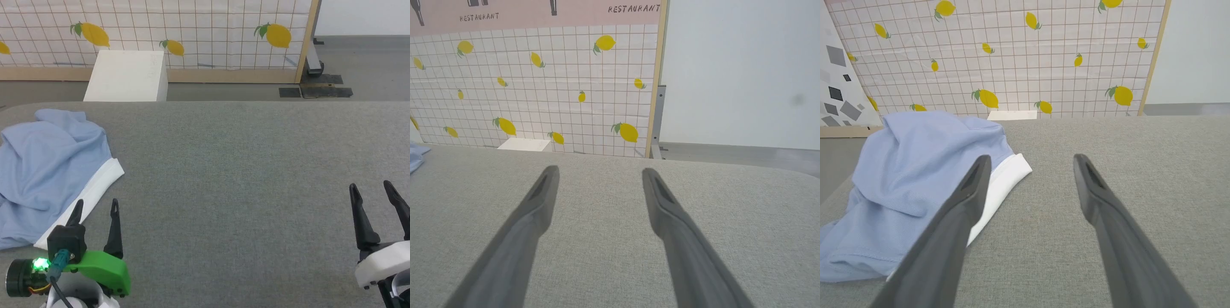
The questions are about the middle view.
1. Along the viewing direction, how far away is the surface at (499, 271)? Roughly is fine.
6 cm
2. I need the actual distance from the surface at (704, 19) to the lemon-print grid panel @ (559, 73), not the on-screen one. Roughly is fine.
62 cm
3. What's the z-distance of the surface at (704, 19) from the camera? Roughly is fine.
87 cm
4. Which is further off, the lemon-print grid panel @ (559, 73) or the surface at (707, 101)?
the surface at (707, 101)
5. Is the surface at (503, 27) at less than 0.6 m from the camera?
nope
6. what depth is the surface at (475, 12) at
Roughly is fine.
74 cm
